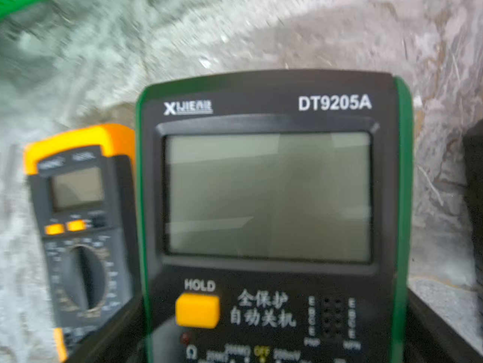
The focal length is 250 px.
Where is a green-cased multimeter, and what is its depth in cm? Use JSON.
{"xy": [274, 157], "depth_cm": 7.7}
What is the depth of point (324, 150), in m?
0.074
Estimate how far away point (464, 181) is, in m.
0.138
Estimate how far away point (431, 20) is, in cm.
14.1
